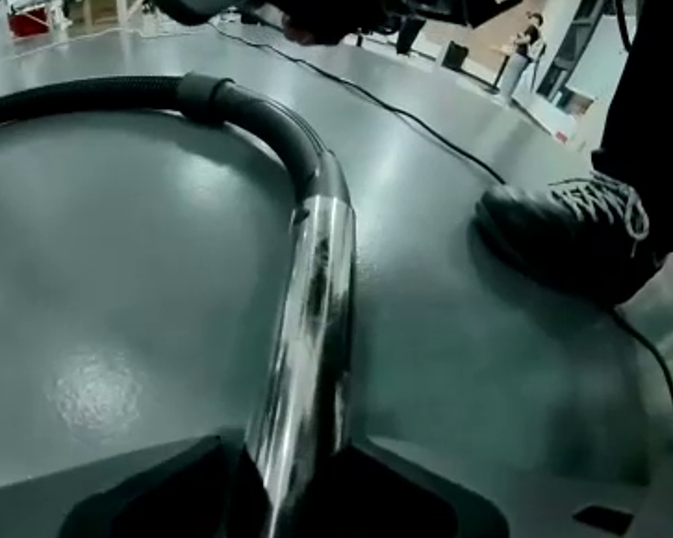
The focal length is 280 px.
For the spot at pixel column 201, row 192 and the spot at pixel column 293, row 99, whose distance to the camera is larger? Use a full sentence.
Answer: Comparing how far the spot at pixel column 201, row 192 and the spot at pixel column 293, row 99 are from the camera, the farther is the spot at pixel column 293, row 99.
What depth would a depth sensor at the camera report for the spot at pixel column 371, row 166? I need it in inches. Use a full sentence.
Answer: Along the camera's viewing axis, the spot at pixel column 371, row 166 is 10.8 inches out.
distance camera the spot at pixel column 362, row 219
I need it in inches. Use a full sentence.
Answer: In camera coordinates, the spot at pixel column 362, row 219 has a depth of 8.3 inches.
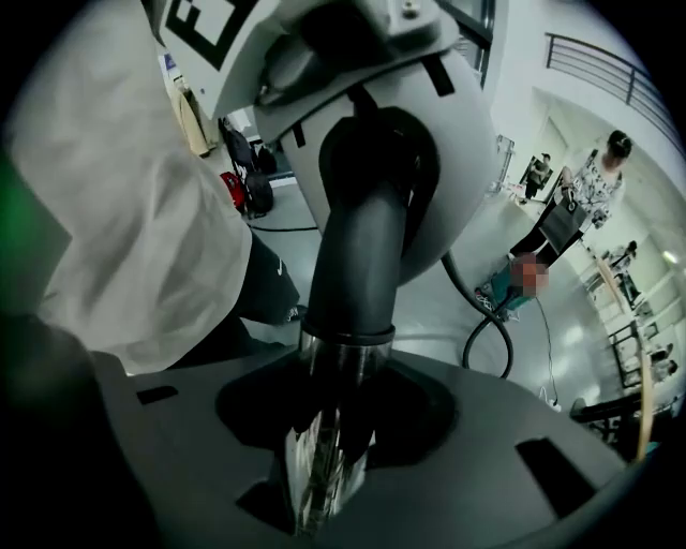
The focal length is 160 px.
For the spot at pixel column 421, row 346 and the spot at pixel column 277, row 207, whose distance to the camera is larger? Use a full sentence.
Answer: Comparing how far the spot at pixel column 421, row 346 and the spot at pixel column 277, row 207 are from the camera, the farther is the spot at pixel column 277, row 207.
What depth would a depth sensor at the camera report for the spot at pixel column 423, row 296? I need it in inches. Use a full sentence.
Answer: Along the camera's viewing axis, the spot at pixel column 423, row 296 is 42.3 inches out.
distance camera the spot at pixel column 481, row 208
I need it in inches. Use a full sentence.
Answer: In camera coordinates, the spot at pixel column 481, row 208 has a depth of 76.5 inches.
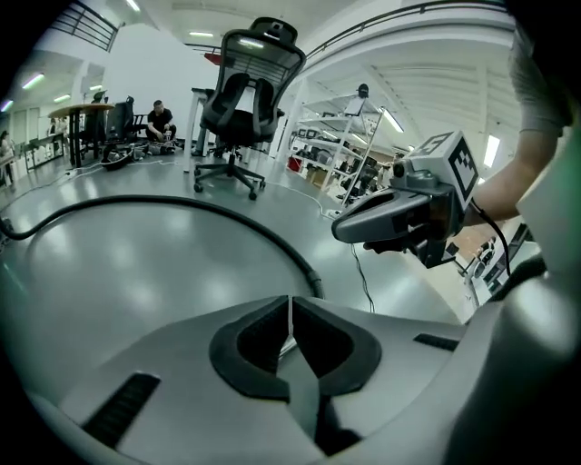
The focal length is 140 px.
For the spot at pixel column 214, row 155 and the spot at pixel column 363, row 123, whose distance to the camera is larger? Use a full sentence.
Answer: Comparing how far the spot at pixel column 214, row 155 and the spot at pixel column 363, row 123 are from the camera, the farther is the spot at pixel column 214, row 155.
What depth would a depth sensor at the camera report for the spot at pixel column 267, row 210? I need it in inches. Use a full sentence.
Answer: Along the camera's viewing axis, the spot at pixel column 267, row 210 is 36.3 inches out.
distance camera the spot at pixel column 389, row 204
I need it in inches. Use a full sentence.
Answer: In camera coordinates, the spot at pixel column 389, row 204 has a depth of 5.0 inches.
